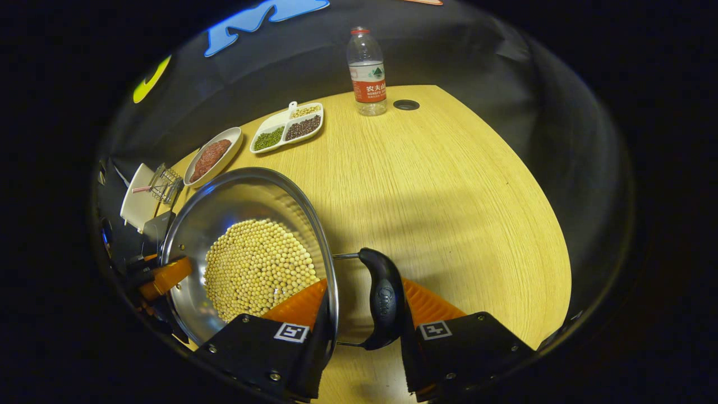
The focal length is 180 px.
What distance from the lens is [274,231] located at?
198 millimetres

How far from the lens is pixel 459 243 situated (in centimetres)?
16.6

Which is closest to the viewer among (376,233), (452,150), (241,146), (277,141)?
(376,233)

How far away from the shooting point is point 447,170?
0.217m

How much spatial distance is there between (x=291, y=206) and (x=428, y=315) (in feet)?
0.514

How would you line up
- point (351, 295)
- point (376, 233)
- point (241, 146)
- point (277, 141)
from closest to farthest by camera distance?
point (351, 295) → point (376, 233) → point (277, 141) → point (241, 146)

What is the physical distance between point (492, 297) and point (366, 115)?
0.383m

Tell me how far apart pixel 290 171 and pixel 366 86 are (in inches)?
8.31

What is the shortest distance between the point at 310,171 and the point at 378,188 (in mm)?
111

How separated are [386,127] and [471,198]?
195 mm

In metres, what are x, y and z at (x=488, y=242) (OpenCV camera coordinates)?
(0.141, 0.045, 0.158)

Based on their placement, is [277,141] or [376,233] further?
[277,141]

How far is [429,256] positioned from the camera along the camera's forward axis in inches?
6.56

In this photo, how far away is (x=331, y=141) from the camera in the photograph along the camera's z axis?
28.8cm

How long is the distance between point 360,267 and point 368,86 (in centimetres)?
31.3

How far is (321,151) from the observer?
0.919 ft

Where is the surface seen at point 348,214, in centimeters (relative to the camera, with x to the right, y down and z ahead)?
(-1.3, 1.1, 21.0)

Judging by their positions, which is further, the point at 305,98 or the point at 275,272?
the point at 305,98

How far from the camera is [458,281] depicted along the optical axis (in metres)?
0.146

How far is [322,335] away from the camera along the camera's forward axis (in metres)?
0.068

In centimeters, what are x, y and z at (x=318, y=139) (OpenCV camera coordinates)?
(-7.4, -13.7, 29.8)

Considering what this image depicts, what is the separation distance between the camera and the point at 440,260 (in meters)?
0.161

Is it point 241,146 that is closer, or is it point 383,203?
point 383,203
